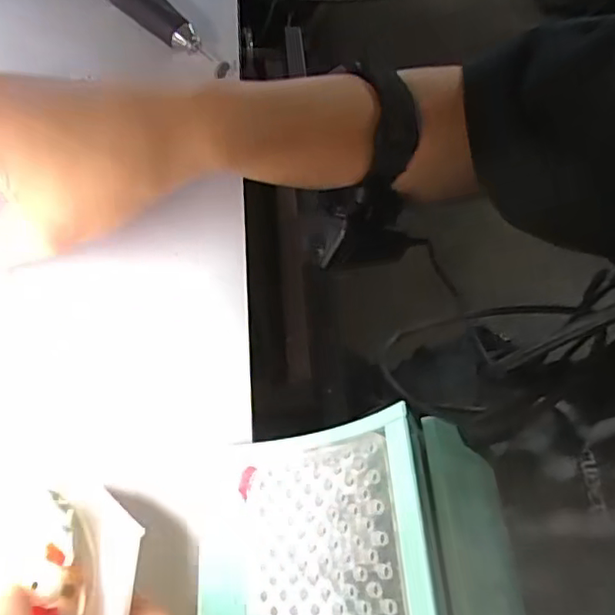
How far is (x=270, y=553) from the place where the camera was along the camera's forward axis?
0.216 m

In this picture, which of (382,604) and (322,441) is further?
(322,441)

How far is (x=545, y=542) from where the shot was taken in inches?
13.02

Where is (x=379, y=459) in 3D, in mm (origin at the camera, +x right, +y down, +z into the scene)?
(22, 48, 200)

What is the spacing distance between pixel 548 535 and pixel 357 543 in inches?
6.94

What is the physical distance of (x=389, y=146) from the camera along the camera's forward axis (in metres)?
0.319

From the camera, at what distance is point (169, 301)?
26.7 cm

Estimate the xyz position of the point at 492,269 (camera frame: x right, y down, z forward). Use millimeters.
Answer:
(146, -34, 505)

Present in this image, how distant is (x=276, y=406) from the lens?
1.287 feet

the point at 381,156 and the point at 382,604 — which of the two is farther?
the point at 381,156

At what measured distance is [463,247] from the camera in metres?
0.501

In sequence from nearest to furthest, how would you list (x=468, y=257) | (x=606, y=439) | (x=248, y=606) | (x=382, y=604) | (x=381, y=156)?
(x=382, y=604), (x=248, y=606), (x=381, y=156), (x=606, y=439), (x=468, y=257)

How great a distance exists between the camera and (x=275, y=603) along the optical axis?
20.8 centimetres

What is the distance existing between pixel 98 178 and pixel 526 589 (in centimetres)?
28.4

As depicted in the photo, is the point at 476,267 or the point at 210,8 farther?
the point at 476,267

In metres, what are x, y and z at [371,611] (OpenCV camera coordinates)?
(0.017, 0.088, 0.186)

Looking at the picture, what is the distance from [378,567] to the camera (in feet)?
0.619

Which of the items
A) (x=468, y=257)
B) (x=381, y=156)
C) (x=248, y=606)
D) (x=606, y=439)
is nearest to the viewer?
(x=248, y=606)

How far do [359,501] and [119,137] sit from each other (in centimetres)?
15.6

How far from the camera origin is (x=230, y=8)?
0.408m

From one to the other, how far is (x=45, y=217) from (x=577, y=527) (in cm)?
29.8

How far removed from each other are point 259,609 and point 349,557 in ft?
0.135

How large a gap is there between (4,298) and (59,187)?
7.2 centimetres
